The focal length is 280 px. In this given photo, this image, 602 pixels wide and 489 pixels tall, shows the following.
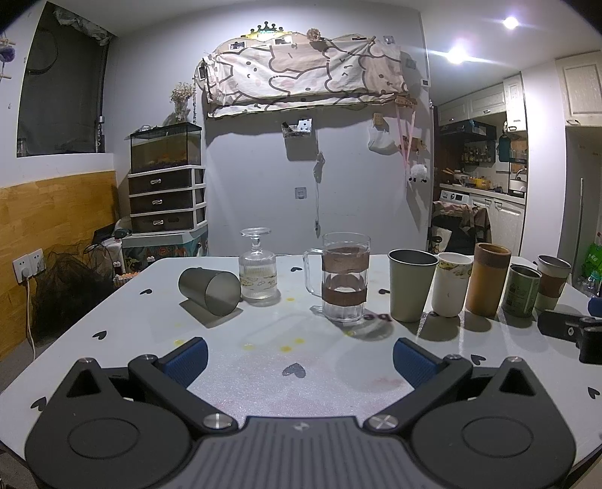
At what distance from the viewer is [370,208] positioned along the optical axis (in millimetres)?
1302

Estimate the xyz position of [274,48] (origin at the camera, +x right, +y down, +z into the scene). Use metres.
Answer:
(-0.124, -1.073, 1.009)

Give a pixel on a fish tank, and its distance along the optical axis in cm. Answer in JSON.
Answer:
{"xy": [165, 150], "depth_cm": 104.2}

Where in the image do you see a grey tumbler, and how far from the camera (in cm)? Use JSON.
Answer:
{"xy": [209, 291], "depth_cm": 42.5}

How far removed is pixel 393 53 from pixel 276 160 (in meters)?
0.80

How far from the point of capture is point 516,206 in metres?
1.70

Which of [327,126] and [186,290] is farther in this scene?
[327,126]

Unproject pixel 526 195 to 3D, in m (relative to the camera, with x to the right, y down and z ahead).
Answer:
(1.709, -0.603, 1.551)

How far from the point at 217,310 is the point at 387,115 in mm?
1190

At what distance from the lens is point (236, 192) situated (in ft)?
4.20

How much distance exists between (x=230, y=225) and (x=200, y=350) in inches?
50.14

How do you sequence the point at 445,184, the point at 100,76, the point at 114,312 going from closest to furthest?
the point at 114,312, the point at 100,76, the point at 445,184

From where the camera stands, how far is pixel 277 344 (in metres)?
0.38

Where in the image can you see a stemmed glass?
(258, 266)

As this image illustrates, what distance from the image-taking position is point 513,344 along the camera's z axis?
0.33m

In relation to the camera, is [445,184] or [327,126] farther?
[445,184]

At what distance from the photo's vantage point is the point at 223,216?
132.0 centimetres

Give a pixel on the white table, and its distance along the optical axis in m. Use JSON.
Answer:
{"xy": [263, 376], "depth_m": 0.318}

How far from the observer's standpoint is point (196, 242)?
1188mm

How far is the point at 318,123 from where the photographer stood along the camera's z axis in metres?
1.16

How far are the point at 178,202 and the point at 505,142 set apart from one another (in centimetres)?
306.0
